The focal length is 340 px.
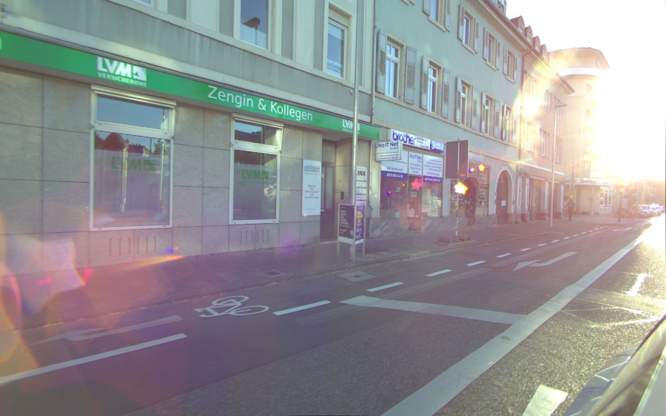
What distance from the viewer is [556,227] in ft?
62.3

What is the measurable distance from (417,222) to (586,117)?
137 feet

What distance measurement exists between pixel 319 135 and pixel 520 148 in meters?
17.6

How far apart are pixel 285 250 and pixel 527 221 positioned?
1964cm

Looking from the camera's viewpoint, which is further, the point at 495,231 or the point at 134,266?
the point at 495,231

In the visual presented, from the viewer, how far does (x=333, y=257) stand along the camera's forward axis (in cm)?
805

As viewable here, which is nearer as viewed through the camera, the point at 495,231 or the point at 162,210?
the point at 162,210

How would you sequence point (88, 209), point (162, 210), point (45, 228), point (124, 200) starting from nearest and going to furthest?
point (45, 228) → point (88, 209) → point (124, 200) → point (162, 210)

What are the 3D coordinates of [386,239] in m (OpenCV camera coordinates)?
(1.97, 1.15, 11.65)

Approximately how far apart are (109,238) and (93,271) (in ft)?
2.46

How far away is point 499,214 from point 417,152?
996 centimetres

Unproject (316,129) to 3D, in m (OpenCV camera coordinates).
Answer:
(-0.37, -2.11, 10.10)

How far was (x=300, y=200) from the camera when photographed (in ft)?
32.1

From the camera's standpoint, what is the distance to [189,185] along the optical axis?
7570 mm

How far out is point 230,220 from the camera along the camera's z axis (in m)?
8.27

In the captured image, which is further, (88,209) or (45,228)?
(88,209)

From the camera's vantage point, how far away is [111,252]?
6660 millimetres

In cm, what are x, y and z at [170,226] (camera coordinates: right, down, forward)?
(-338, 46, 735)

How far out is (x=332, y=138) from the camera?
11443mm

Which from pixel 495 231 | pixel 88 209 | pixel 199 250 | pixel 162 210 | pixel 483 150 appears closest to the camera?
pixel 88 209

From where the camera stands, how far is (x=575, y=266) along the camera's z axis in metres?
8.25

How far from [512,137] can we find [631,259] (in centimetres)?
1358

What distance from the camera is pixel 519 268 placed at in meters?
8.15
